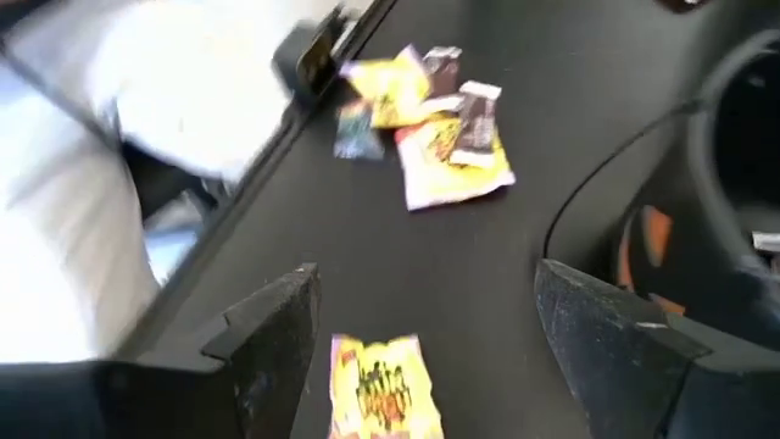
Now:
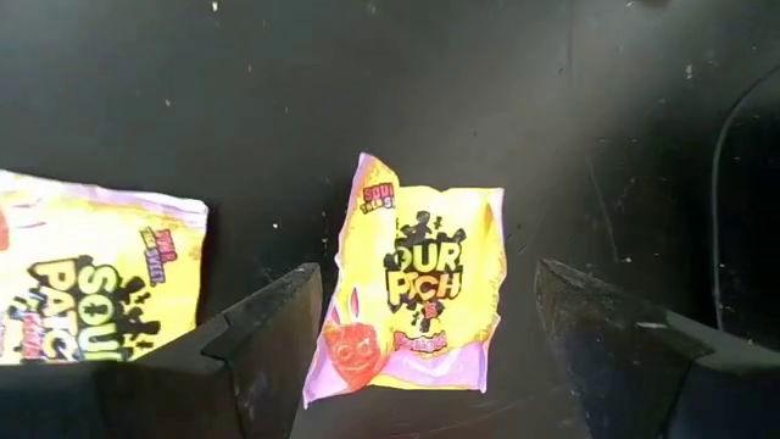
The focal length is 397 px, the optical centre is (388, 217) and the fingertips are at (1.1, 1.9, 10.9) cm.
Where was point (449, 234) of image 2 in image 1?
[392, 370]
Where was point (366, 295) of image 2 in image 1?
[351, 415]
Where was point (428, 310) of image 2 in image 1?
[390, 416]
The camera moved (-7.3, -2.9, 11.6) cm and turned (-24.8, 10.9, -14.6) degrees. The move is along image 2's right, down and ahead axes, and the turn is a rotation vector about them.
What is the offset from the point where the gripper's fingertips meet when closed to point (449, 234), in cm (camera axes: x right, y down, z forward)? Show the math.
Same point in image 1: (392, 370)
Lens distortion: small
Corrected for the turn = (392, 370) rotated by (24.8, -10.9, 14.6) degrees = (302, 180)
Shift in x = 302 - 449 = -147 px
Pixels from centre = 302 - 388 = -86 px
Depth = (focal length * move right - pixels from centre * move ahead) / shift = (397 * (-7.3) - (-86) * 11.6) / (-147) = (-2898.1 - (-997.6)) / (-147) = -1900.5 / (-147) = 12.9 cm
Right of the camera = (x - centre x) * depth / focal length = (449 - 388) * 12.9 / 397 = 2.0 cm
Down from the camera = (y - centre y) * depth / focal length = (234 - 217) * 12.9 / 397 = 0.6 cm
Offset = (right, down, depth) - fingertips = (2.0, 0.6, 12.9) - (1.1, 1.9, 10.9) = (0.9, -1.3, 2.0) cm
Between the fingers? no
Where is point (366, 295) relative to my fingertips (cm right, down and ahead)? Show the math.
Same point in image 1: (351, 415)
Lens distortion: small
Corrected for the turn = (351, 415) rotated by (24.8, -10.9, 14.6) degrees = (255, 210)
Shift in x = 255 - 366 = -111 px
Pixels from centre = 255 - 388 = -133 px
Depth = (focal length * move right - pixels from centre * move ahead) / shift = (397 * (-7.3) - (-133) * 11.6) / (-111) = (-2898.1 - (-1542.8)) / (-111) = -1355.3 / (-111) = 12.2 cm
Right of the camera = (x - centre x) * depth / focal length = (366 - 388) * 12.2 / 397 = -0.7 cm
Down from the camera = (y - centre y) * depth / focal length = (295 - 217) * 12.2 / 397 = 2.4 cm
Offset = (right, down, depth) - fingertips = (-0.7, 2.4, 12.2) - (1.1, 1.9, 10.9) = (-1.8, 0.5, 1.3) cm
Between the fingers? maybe
